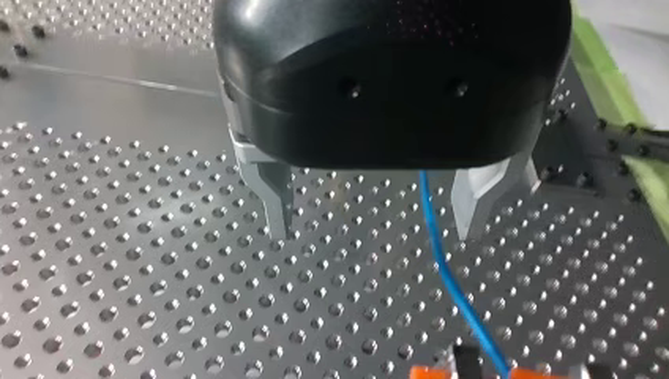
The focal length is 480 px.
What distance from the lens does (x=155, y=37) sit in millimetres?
427

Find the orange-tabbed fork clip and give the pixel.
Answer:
[429, 373]

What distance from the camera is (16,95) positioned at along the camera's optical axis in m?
0.352

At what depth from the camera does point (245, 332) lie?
25.9cm

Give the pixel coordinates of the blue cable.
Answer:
(441,267)

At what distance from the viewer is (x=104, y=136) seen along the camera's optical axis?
33.8 centimetres

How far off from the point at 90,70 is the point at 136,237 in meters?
0.176

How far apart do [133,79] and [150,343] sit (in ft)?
0.750

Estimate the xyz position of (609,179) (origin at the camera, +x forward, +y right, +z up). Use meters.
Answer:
(0.391, 0.219, 0.021)

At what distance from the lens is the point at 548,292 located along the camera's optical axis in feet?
1.007

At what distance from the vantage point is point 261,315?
0.267 m

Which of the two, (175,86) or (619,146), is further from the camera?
(619,146)

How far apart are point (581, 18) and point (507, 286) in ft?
1.439

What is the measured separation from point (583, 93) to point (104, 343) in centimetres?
45.9

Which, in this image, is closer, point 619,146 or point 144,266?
point 144,266

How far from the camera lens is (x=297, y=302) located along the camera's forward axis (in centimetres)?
27.6

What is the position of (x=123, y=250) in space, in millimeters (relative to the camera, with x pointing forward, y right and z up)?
(281, -126, -27)

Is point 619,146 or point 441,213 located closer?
point 441,213

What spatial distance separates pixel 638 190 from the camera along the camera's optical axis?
15.18 inches
